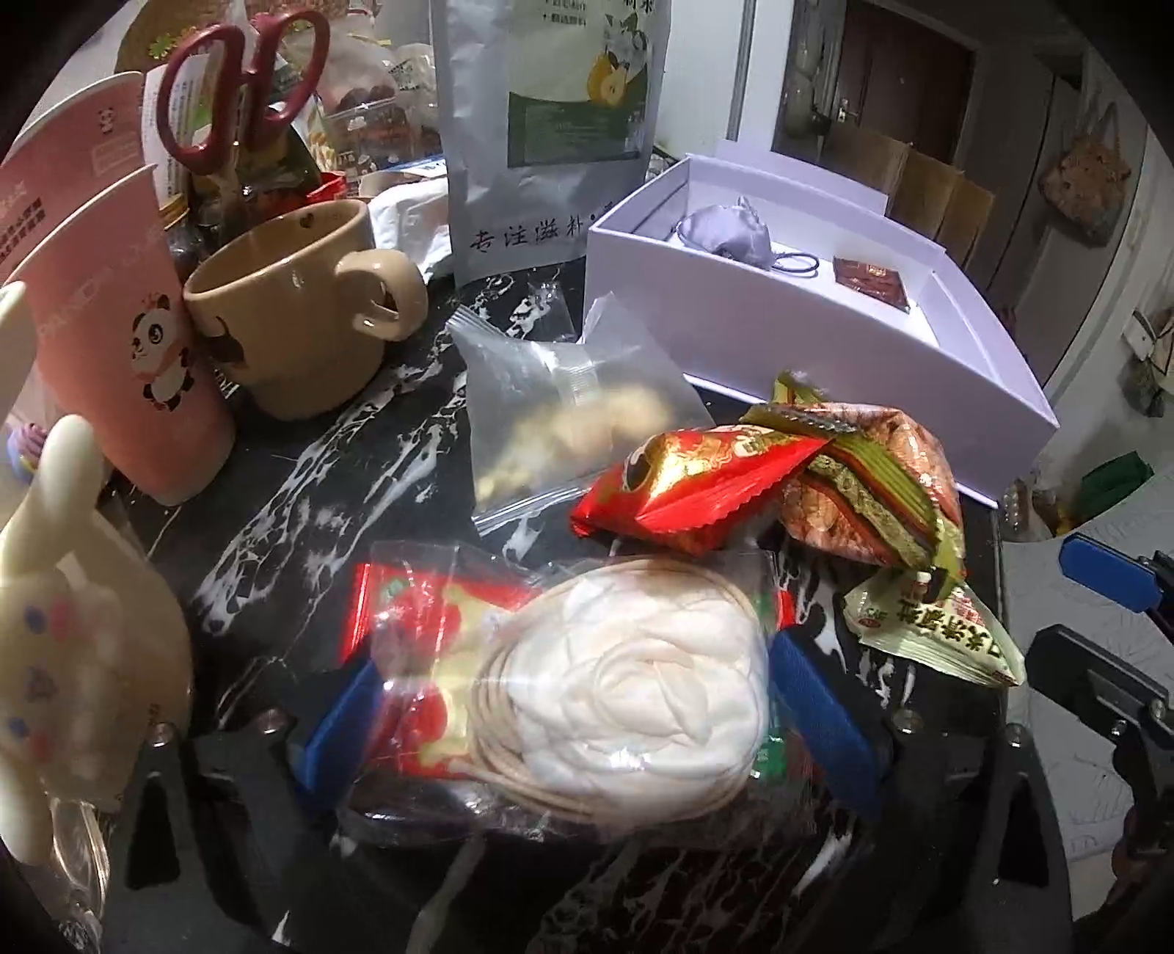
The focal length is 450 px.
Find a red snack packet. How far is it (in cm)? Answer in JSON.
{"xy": [687, 485], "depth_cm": 9.0}
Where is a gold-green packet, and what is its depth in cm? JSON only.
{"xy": [952, 634], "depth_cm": 9.9}
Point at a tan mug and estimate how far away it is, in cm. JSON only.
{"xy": [287, 312], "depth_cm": 12.3}
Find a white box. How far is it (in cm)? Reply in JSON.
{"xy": [735, 323], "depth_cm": 15.4}
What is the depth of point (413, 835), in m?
0.085
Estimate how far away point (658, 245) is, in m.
0.141
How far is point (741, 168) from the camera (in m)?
0.261
